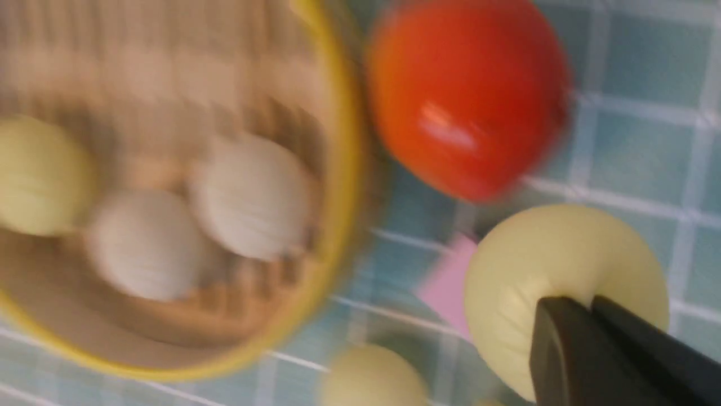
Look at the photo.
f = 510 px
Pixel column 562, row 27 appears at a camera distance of 22.7 centimetres.
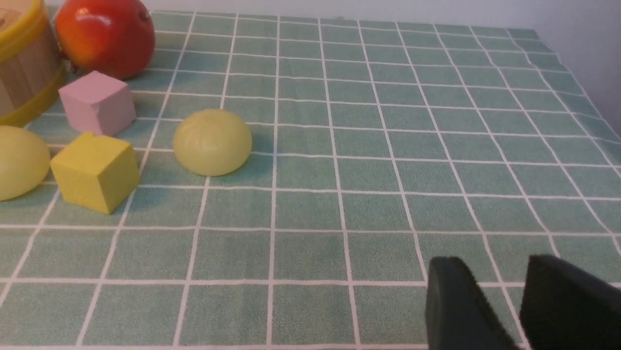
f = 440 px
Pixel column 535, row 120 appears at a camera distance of 42.2 centimetres.
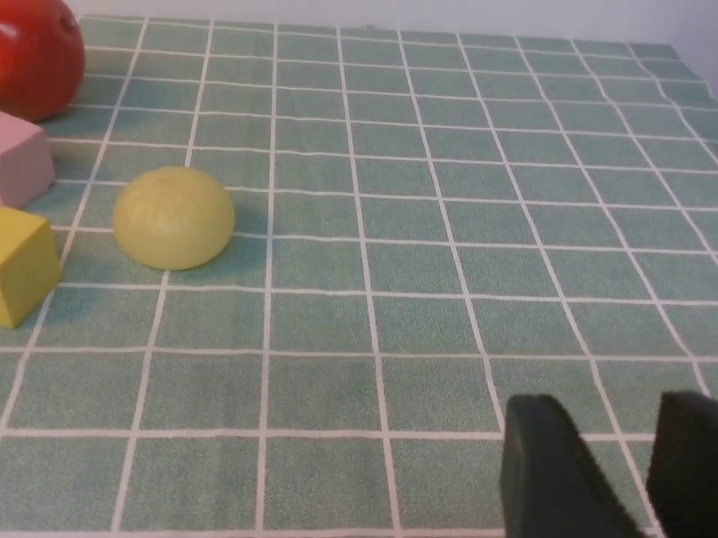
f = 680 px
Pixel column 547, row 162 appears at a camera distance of 42.9 centimetres.
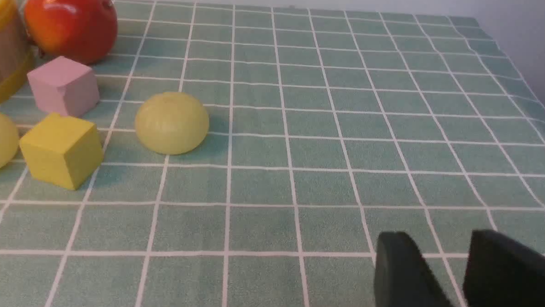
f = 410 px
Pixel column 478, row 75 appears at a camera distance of 46.4 centimetres.
